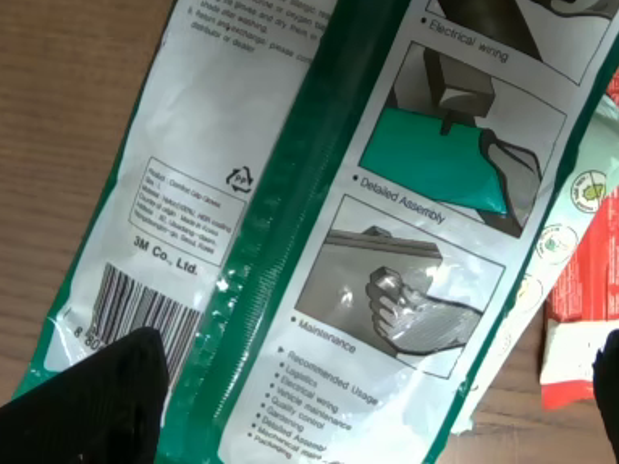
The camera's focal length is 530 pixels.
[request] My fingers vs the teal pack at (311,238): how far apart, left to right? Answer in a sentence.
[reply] The side offset from the fingertips to the teal pack at (311,238) works out to 0.7 inches left.
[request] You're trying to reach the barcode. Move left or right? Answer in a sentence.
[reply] The lateral correction needed for the barcode is to the left.
